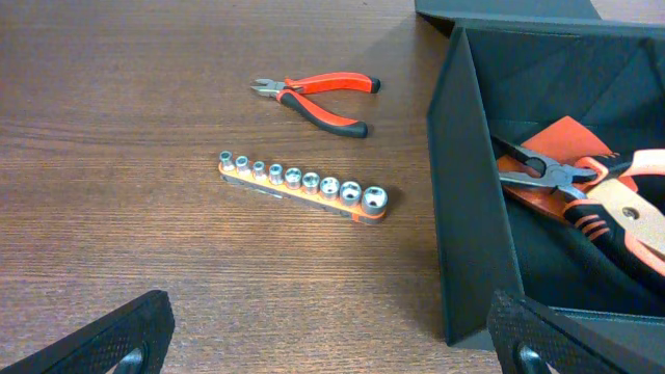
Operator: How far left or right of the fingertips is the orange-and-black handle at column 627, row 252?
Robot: Right 17.4 centimeters.
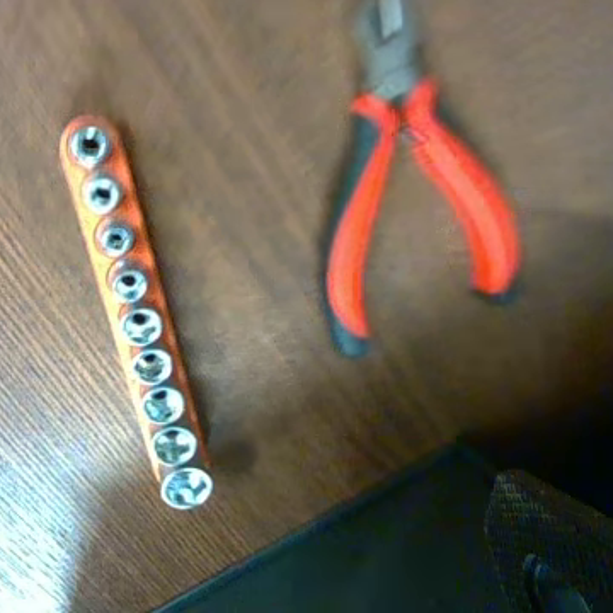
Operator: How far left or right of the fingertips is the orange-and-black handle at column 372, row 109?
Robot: Right 4.0 centimeters.
